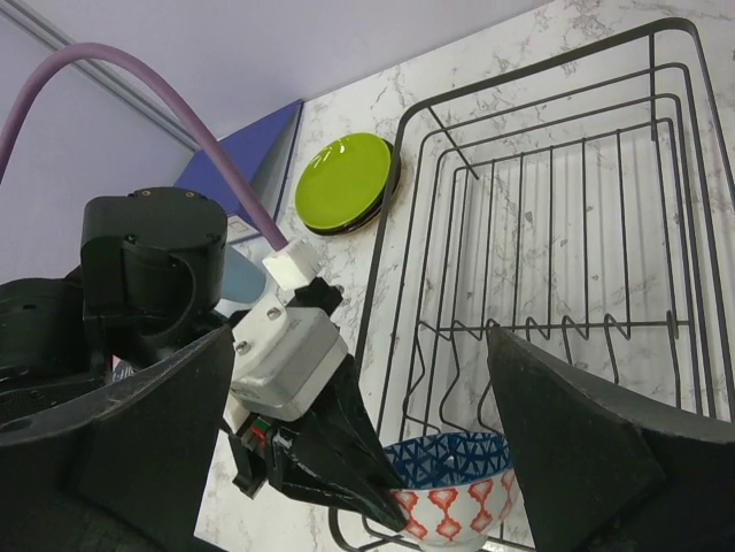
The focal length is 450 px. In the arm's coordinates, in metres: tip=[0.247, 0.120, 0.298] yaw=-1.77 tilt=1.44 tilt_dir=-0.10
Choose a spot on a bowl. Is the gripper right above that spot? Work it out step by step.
Bowl: pixel (461, 491)
Spot straight below the gripper: (570, 456)
Error right in the image ≈ -0.039 m
Error up in the image ≈ -0.032 m
Image right, in the arm's axes = (cos(yaw), sin(yaw)) = (cos(-1.77), sin(-1.77)) = (-0.198, -0.980)
Image up, in the arm's axes = (-sin(yaw), cos(yaw)) = (0.980, -0.198)
Move = error right × image right + error up × image up = -0.039 × (-0.198, -0.980) + (-0.032) × (0.980, -0.198) = (-0.024, 0.045) m
Goal = tip + move = (0.247, 0.120) + (-0.024, 0.045) = (0.223, 0.165) m
Distance to move = √((-0.024)² + 0.045²) = 0.051 m
Lined up (within 0.02 m)? 0.051 ≥ 0.02, so no
